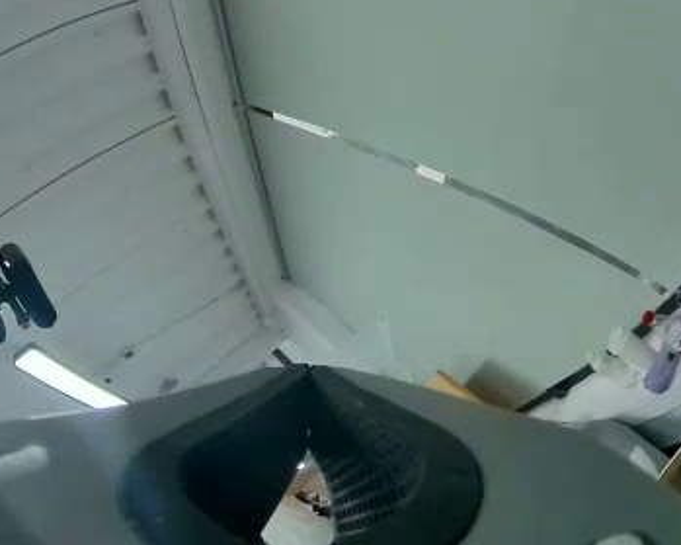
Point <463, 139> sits 33 inches from the camera.
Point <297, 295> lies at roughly 109 inches from the camera.
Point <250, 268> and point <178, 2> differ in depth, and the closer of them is point <178, 2>.
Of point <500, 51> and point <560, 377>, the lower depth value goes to point <500, 51>.
